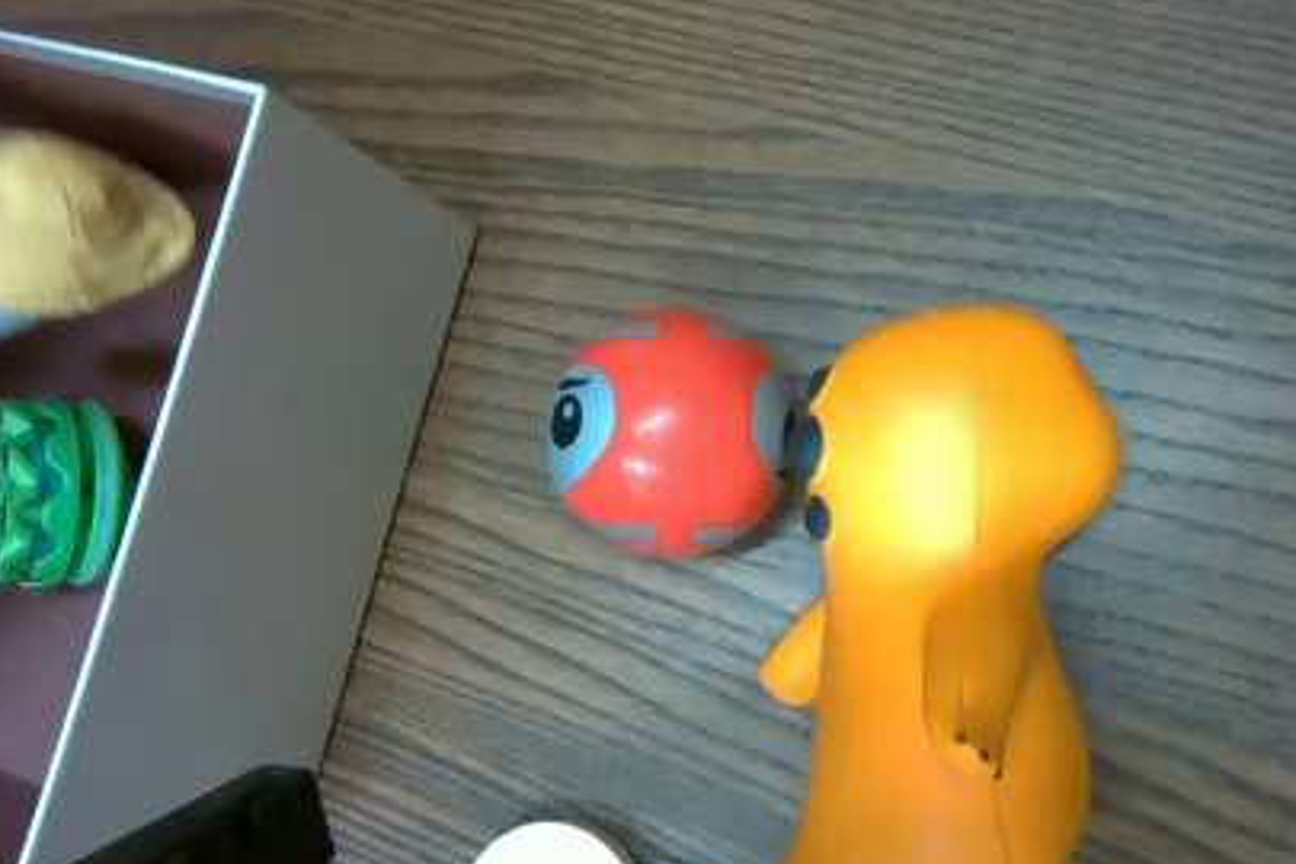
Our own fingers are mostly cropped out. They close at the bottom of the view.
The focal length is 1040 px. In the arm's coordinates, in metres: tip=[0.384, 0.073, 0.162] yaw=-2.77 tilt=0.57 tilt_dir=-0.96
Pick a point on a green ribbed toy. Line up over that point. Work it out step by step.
Green ribbed toy: pixel (52, 459)
Going straight down, the gripper lands at: (885, 698)
Gap right in the picture ~ -0.220 m
Gap up in the picture ~ 0.052 m
Picture right, in the arm's axes = (cos(yaw), sin(yaw)) = (cos(-2.77), sin(-2.77)) = (-0.932, -0.363)
Picture up, in the arm's axes = (-sin(yaw), cos(yaw)) = (0.363, -0.932)
Move = gap right * picture right + gap up * picture up = -0.220 * (-0.932, -0.363) + 0.052 * (0.363, -0.932) = (0.224, 0.031) m
Target = tip + move = (0.384, 0.073) + (0.224, 0.031) = (0.608, 0.104) m
Length of the move = sqrt(0.224**2 + 0.031**2) = 0.226 m
Already lined up (within 0.02 m)? 0.226 >= 0.02, so no
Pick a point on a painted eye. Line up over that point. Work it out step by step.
Painted eye: pixel (587, 404)
Going straight down, the gripper lands at: (885, 698)
Gap right in the picture ~ -0.065 m
Gap up in the picture ~ 0.061 m
Picture right, in the arm's axes = (cos(yaw), sin(yaw)) = (cos(-2.77), sin(-2.77)) = (-0.932, -0.363)
Picture up, in the arm's axes = (-sin(yaw), cos(yaw)) = (0.363, -0.932)
Move = gap right * picture right + gap up * picture up = -0.065 * (-0.932, -0.363) + 0.061 * (0.363, -0.932) = (0.083, -0.033) m
Target = tip + move = (0.384, 0.073) + (0.083, -0.033) = (0.467, 0.040) m
Length of the move = sqrt(0.083**2 + (-0.033)**2) = 0.089 m
Already lined up (within 0.02 m)? 0.089 >= 0.02, so no
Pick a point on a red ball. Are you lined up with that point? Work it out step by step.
Red ball: pixel (670, 401)
Going straight down, the gripper lands at: (885, 698)
Gap right in the picture ~ -0.047 m
Gap up in the picture ~ 0.061 m
Picture right, in the arm's axes = (cos(yaw), sin(yaw)) = (cos(-2.77), sin(-2.77)) = (-0.932, -0.363)
Picture up, in the arm's axes = (-sin(yaw), cos(yaw)) = (0.363, -0.932)
Move = gap right * picture right + gap up * picture up = -0.047 * (-0.932, -0.363) + 0.061 * (0.363, -0.932) = (0.066, -0.040) m
Target = tip + move = (0.384, 0.073) + (0.066, -0.040) = (0.450, 0.033) m
Length of the move = sqrt(0.066**2 + (-0.040)**2) = 0.077 m
Lined up (within 0.02 m)? 0.077 >= 0.02, so no
